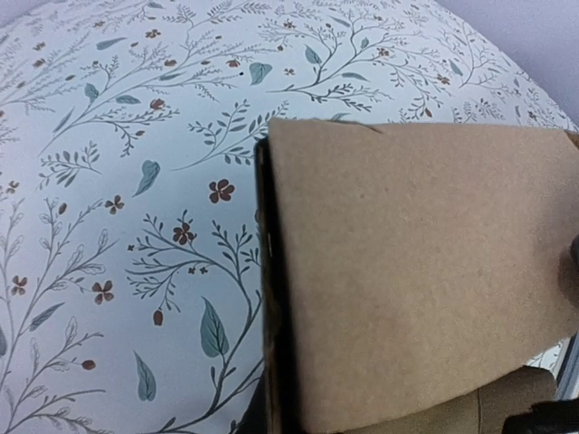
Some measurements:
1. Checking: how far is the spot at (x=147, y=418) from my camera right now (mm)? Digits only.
122
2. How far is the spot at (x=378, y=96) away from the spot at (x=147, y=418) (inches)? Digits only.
11.5
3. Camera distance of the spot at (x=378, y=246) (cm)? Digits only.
4.6
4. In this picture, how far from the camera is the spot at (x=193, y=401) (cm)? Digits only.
13.1
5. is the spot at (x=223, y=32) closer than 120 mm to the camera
Nope.
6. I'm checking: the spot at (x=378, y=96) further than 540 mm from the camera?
Nope.
